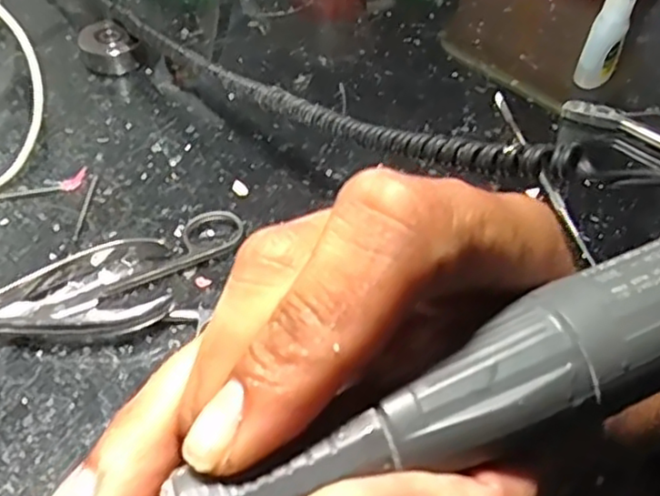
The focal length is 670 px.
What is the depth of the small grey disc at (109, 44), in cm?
41.5
